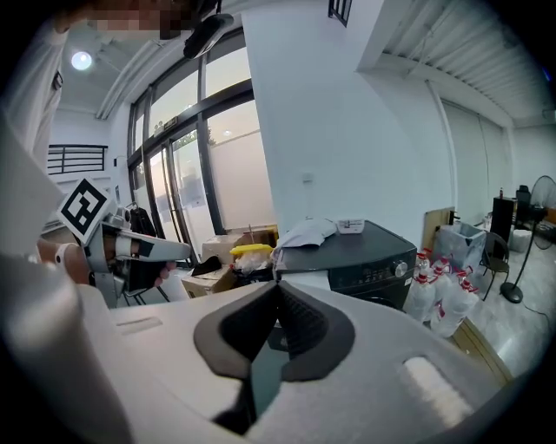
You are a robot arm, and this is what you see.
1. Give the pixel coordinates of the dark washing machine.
[366, 252]
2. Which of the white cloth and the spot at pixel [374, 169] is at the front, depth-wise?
the white cloth
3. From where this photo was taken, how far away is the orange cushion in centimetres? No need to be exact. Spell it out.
no orange cushion in view
